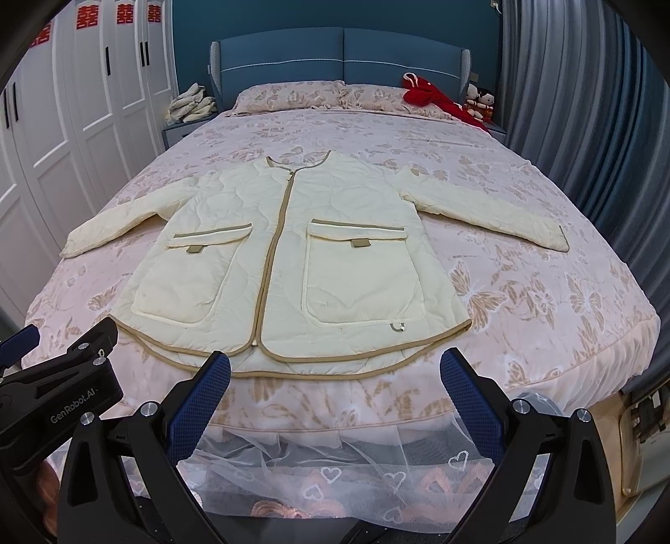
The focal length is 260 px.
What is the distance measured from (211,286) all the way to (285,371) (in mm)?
160

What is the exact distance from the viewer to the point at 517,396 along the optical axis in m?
0.25

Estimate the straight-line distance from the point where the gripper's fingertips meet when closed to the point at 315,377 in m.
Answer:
0.16

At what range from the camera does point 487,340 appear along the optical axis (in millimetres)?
305

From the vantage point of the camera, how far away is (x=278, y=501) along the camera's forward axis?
0.19 m

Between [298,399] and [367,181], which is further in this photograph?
[367,181]

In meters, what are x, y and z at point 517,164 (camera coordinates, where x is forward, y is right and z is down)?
(0.875, 0.817, -0.528)

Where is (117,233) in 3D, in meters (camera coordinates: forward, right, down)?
(0.430, -0.502, -0.110)

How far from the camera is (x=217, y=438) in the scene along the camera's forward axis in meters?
0.23

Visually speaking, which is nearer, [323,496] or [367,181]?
[323,496]

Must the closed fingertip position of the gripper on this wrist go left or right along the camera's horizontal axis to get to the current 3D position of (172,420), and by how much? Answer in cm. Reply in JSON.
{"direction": "left", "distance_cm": 5.2}

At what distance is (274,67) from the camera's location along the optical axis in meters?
1.31

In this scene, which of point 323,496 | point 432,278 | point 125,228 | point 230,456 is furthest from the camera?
point 125,228

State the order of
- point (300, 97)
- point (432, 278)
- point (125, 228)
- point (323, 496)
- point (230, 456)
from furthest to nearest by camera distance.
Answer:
1. point (300, 97)
2. point (125, 228)
3. point (432, 278)
4. point (230, 456)
5. point (323, 496)

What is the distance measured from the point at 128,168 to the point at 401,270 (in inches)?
71.82

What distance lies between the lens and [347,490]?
19.9 cm

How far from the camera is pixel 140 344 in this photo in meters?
0.28

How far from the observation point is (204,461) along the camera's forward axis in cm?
20.8

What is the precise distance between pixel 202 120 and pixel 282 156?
1.35 m

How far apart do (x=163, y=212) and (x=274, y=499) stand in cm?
55.1

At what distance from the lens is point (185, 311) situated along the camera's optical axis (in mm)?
300

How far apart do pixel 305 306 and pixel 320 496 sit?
0.733 feet

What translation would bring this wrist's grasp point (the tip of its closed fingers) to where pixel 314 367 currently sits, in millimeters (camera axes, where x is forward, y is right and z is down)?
(145, -26, 57)

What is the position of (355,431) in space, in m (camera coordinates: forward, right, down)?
(0.244, 0.020, 0.160)

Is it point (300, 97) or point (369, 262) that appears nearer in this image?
point (369, 262)

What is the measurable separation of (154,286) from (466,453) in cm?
46.8

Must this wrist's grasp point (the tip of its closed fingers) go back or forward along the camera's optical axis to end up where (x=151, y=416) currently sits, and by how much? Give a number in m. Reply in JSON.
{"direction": "back", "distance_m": 0.071}
